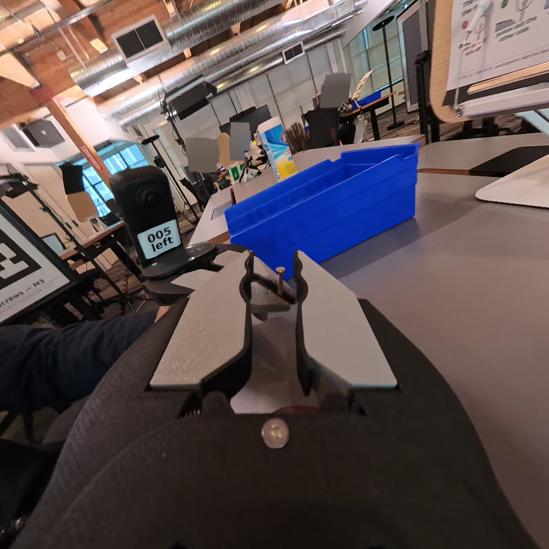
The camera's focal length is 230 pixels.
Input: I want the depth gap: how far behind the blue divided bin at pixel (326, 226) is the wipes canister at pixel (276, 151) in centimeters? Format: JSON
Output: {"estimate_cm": 51.4}
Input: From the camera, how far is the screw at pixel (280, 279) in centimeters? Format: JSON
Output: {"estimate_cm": 14.4}
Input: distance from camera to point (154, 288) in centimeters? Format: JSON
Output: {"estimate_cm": 18.4}
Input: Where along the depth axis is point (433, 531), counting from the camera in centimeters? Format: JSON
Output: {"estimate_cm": 3.8}
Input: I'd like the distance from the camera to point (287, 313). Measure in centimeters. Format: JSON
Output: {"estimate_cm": 28.9}
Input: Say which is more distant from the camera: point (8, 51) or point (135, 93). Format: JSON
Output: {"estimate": "point (135, 93)"}
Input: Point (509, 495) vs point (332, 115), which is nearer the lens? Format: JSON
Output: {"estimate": "point (509, 495)"}
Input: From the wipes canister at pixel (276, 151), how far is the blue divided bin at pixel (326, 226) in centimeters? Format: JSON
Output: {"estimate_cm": 64.1}
